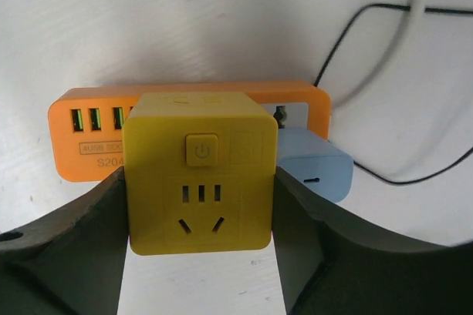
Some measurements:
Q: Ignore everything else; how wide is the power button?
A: 0.5 in
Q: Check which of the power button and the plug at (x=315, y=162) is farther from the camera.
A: the plug
